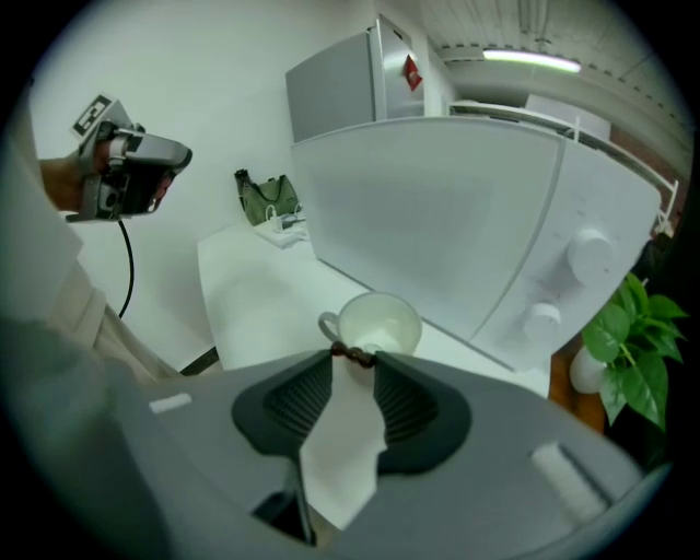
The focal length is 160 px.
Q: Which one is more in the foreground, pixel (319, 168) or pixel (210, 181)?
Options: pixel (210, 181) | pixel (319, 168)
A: pixel (319, 168)
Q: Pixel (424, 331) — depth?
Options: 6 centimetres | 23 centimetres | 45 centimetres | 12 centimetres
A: 23 centimetres
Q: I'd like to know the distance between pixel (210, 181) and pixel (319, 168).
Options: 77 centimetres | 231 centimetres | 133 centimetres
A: 77 centimetres
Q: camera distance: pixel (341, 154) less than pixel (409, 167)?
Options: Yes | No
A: No
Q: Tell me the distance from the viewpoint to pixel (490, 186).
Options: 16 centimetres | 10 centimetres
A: 10 centimetres
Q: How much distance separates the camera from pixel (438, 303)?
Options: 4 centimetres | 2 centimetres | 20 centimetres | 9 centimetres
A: 20 centimetres
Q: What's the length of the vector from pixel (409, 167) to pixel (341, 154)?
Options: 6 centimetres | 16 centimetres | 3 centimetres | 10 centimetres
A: 10 centimetres
